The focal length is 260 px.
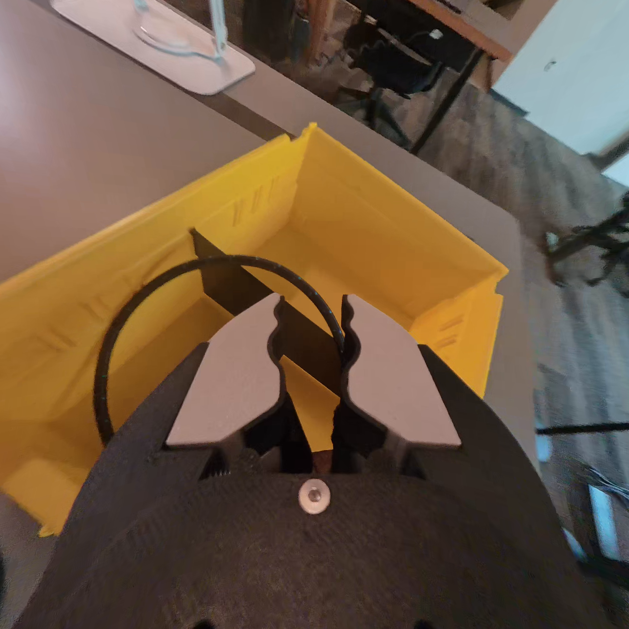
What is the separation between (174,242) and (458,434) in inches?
6.90

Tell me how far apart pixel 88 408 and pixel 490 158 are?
3.271m

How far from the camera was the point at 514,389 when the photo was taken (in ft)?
1.005

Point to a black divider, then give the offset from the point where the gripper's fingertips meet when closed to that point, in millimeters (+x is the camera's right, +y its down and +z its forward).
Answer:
[231,282], offset (-60, -15, 47)

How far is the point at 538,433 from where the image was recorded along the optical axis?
3.611 feet

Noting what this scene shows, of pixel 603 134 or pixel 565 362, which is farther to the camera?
pixel 603 134

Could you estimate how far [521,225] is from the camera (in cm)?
205.3

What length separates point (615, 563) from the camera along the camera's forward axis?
3.095 feet

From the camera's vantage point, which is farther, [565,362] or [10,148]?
[565,362]

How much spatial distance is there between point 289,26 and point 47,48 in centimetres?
188.9

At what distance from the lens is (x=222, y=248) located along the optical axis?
0.216 meters

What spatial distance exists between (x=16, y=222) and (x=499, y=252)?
0.586 m

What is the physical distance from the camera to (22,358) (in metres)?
0.125

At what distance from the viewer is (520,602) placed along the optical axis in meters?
0.038

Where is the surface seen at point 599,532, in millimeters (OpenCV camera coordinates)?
(1112, 850, 1029)

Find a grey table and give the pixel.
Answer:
[102,136]

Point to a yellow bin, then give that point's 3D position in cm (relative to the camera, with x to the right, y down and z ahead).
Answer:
(357, 211), at (4.0, -9.7, 24.7)

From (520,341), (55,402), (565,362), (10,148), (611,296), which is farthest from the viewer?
(611,296)

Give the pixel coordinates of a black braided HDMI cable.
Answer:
(134, 303)

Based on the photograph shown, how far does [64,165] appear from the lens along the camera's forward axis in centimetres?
25.2

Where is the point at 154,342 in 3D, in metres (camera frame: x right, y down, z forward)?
(-0.125, 0.022, 0.206)
